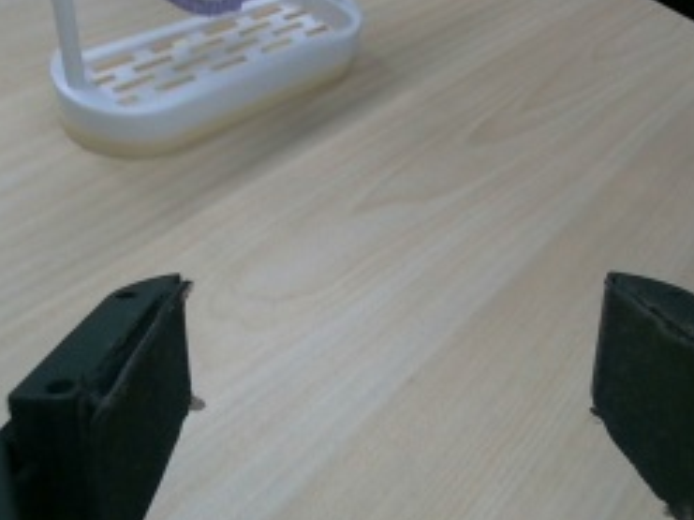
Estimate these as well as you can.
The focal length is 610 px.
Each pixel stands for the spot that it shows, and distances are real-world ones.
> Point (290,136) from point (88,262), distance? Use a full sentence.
The Euclidean distance from point (290,136) to point (88,262) measures 12 centimetres.
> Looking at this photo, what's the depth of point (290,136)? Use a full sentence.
Point (290,136) has a depth from the camera of 30 centimetres.
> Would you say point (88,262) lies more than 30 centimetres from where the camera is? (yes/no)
no
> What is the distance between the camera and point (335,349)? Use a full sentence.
In camera coordinates, point (335,349) has a depth of 23 centimetres.
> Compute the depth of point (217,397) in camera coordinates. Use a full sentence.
In camera coordinates, point (217,397) has a depth of 21 centimetres.
